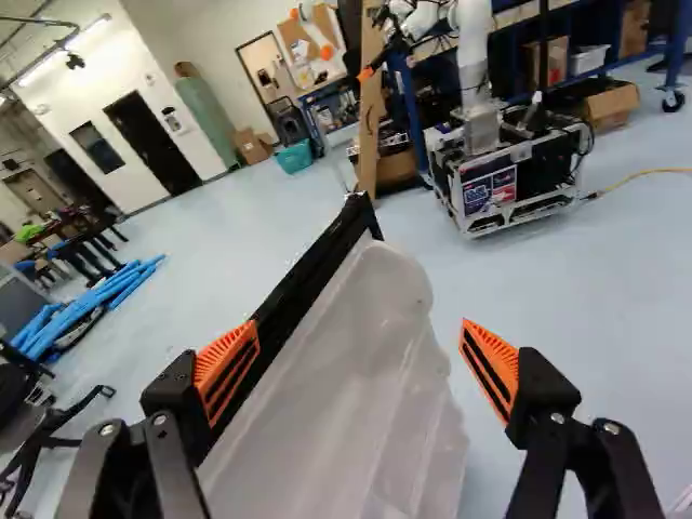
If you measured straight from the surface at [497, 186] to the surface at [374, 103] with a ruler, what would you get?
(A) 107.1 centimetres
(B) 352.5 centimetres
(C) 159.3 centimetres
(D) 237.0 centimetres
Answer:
A
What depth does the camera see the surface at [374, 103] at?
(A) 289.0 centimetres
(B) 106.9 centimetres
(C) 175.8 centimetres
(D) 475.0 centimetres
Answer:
C
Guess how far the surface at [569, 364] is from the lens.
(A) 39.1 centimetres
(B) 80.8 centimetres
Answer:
B
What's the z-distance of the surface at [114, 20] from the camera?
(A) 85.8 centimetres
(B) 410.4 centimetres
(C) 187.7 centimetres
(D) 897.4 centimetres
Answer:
B
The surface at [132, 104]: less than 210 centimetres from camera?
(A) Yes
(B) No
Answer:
B
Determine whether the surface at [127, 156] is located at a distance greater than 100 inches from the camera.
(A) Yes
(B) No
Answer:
A
